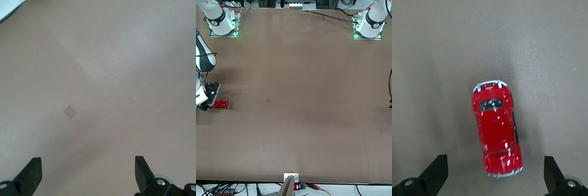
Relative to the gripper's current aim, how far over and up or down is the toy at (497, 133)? 0.1 cm to the left; 2.6 cm up
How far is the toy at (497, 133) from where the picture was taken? ~16.4 cm
